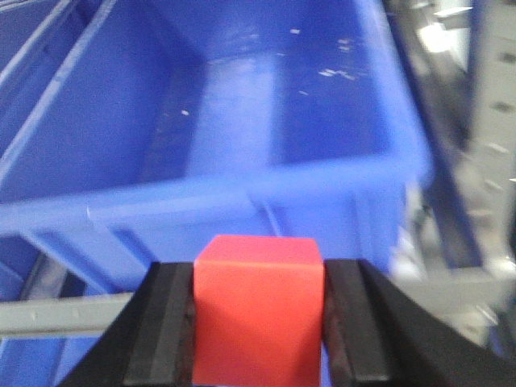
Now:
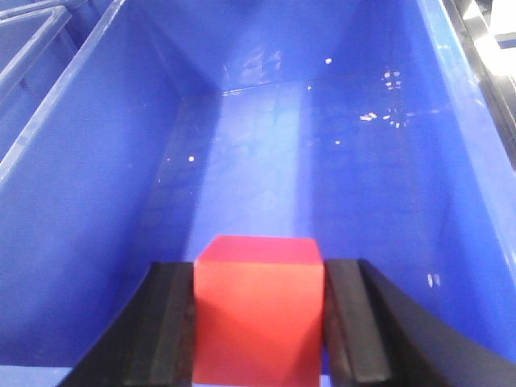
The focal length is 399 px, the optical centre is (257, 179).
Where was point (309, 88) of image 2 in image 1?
[279, 54]
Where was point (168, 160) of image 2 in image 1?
[165, 114]
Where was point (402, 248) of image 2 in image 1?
[348, 162]
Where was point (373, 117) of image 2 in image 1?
[331, 74]
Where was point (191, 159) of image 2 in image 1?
[184, 112]
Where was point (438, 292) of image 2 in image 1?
hidden
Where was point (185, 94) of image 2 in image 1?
[176, 64]
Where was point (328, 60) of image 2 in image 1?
[294, 30]
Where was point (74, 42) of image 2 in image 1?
[82, 19]
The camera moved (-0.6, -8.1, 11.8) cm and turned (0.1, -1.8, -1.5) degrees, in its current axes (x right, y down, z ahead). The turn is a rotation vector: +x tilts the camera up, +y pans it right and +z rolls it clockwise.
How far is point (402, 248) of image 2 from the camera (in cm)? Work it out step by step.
In image 1: (348, 162)
Lens distortion: small
Without the rotation = (348, 162) rotated by (-0.1, 1.8, 1.5) degrees = (362, 165)
Disparity in y = 165 − 248 = -83 px
Pixels from centre = 165 − 179 = -14 px
Depth = (focal length × move down − pixels from centre × move ahead) ÷ disparity = (399 × (-8.1) − (-14) × 11.8) ÷ (-83) = (-3231.9 − (-165.2)) ÷ (-83) = -3066.7 ÷ (-83) = 36.9 cm
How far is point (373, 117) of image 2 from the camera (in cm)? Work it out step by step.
In image 1: (331, 74)
Lens distortion: small
Without the rotation = (331, 74) rotated by (-0.1, 1.8, 1.5) degrees = (347, 76)
Disparity in y = 76 − 117 = -41 px
Pixels from centre = 76 − 179 = -103 px
Depth = (focal length × move down − pixels from centre × move ahead) ÷ disparity = (399 × (-8.1) − (-103) × 11.8) ÷ (-41) = (-3231.9 − (-1215.4)) ÷ (-41) = -2016.5 ÷ (-41) = 49.2 cm
